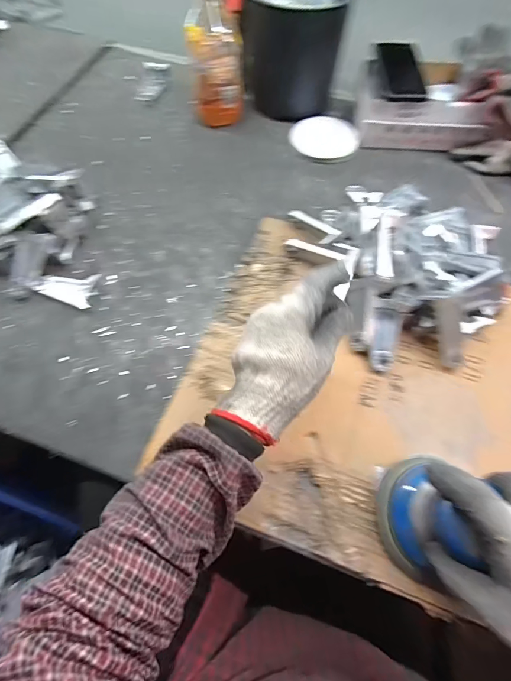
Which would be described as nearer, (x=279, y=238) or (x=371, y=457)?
(x=371, y=457)

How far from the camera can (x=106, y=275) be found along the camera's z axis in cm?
51.7

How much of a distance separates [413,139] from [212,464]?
658mm

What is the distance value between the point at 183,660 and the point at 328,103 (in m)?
0.915

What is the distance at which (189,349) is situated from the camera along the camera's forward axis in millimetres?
464

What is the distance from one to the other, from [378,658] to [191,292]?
1.679 ft

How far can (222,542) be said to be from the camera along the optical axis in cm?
29.5

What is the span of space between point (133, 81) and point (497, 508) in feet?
3.068

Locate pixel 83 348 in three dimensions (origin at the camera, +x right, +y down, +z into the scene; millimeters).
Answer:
(-226, 11, 466)

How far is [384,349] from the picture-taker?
0.449 m

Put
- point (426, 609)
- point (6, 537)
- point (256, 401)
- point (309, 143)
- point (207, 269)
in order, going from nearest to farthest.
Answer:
point (256, 401), point (426, 609), point (207, 269), point (309, 143), point (6, 537)

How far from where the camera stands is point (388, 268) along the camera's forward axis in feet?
1.358

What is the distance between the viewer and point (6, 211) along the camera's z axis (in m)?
0.495

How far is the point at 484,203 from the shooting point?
59.7 centimetres

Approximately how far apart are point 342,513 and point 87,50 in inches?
41.74

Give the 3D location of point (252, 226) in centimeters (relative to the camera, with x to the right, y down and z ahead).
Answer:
(-0.5, -18.1, 56.2)

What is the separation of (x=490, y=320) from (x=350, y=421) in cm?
22.1

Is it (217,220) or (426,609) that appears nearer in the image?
(426,609)

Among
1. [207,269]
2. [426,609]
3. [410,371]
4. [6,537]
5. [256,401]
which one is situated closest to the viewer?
[256,401]

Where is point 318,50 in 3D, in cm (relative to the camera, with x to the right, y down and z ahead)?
(11.3, -51.8, 63.2)

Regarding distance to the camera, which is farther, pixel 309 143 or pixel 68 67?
pixel 68 67

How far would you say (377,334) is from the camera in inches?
17.54

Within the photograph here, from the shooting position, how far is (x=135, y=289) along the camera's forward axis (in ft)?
1.668
